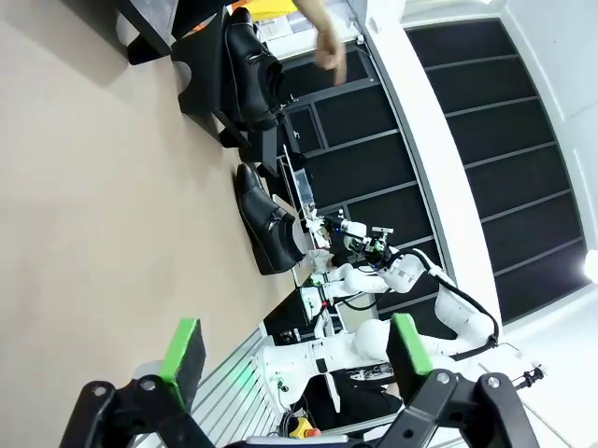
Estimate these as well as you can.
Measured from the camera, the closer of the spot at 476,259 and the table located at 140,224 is the table located at 140,224.
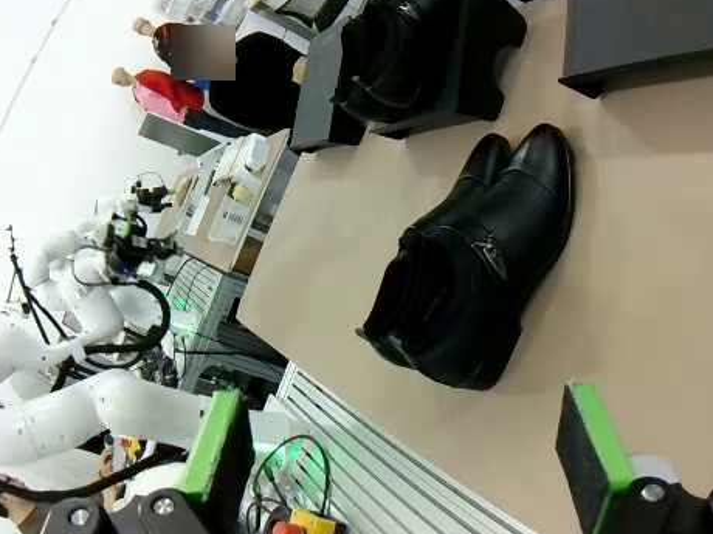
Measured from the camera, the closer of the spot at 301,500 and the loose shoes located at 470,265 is the loose shoes located at 470,265.
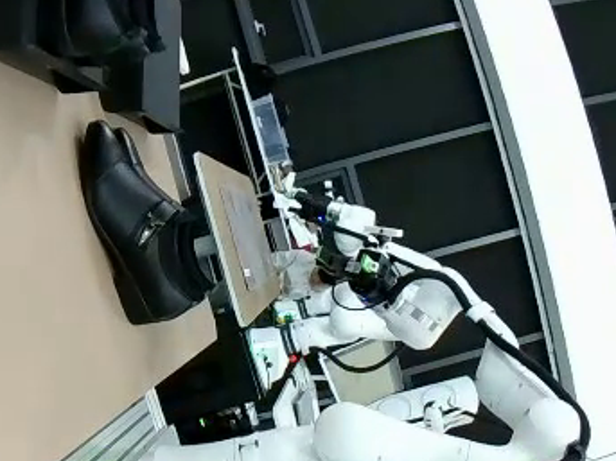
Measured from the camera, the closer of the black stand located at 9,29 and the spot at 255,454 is the black stand located at 9,29.
